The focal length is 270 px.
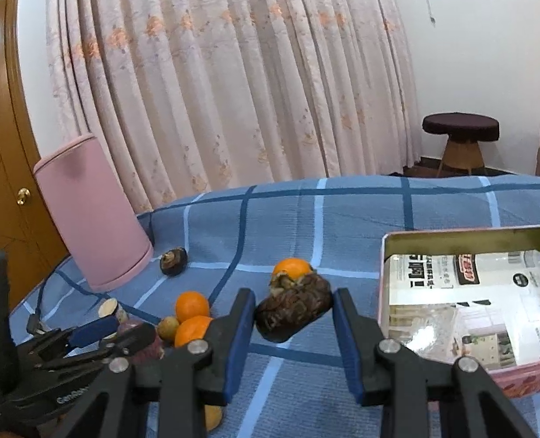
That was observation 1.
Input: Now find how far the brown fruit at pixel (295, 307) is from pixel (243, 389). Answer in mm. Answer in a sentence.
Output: I'd say 119 mm.
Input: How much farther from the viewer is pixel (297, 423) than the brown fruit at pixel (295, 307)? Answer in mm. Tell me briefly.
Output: Approximately 31 mm.
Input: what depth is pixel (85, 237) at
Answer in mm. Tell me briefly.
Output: Roughly 331 mm from the viewpoint.
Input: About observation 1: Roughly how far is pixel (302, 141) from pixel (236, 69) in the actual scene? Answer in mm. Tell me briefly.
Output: Around 503 mm.
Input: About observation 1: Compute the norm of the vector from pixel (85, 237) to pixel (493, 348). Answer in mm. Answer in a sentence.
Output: I'd say 494 mm.
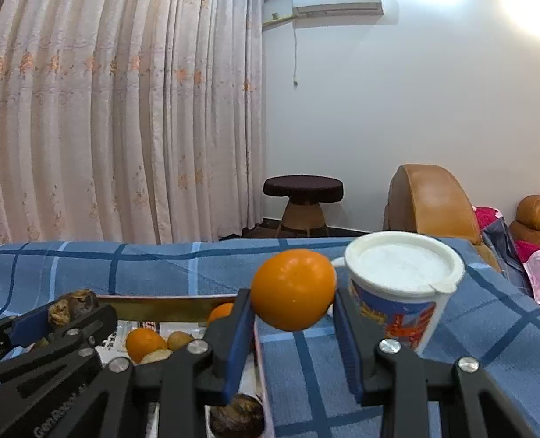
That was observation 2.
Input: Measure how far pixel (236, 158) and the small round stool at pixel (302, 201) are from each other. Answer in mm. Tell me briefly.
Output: Roughly 659 mm.
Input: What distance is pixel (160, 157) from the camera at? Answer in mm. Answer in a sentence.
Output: Pixel (160, 157) sits about 1424 mm away.
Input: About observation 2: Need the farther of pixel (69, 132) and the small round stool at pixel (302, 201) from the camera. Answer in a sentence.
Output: The small round stool at pixel (302, 201) is the farther one.
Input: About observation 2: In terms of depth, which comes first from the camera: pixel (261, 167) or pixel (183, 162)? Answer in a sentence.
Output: Pixel (183, 162) sits closer.
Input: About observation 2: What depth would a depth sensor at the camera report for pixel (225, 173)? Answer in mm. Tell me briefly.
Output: Roughly 2102 mm from the viewpoint.
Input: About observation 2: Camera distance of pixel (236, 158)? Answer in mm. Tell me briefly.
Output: 2166 mm or so.
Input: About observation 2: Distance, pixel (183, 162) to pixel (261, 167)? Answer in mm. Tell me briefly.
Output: About 998 mm, straight-line.
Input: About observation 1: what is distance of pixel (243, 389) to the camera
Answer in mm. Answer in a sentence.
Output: I'd say 178 mm.
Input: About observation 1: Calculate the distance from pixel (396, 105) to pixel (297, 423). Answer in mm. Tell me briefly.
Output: Around 2246 mm, point to point.
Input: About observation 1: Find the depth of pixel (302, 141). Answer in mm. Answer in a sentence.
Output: I'd say 1363 mm.
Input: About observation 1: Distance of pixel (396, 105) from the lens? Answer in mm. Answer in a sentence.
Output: Its depth is about 1858 mm.
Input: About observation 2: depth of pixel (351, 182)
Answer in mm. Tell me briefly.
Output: Roughly 2356 mm.
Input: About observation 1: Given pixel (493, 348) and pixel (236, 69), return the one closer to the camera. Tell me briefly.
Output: Pixel (493, 348).
